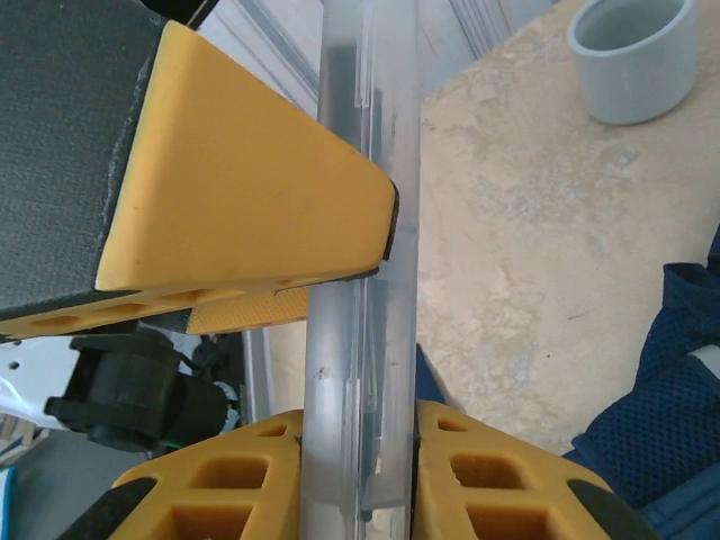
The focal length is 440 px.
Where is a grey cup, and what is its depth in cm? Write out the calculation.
Pixel: (633, 47)
Endpoints: (575, 62), (696, 62)
Apparent size = 696 - 575 = 121 px
True size ~ 8.2 cm
Depth = focal length * true size / apparent size = 440 * 8.2 / 121 = 29.8 cm
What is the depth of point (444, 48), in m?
0.534
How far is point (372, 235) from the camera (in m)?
0.069
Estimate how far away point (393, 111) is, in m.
0.085
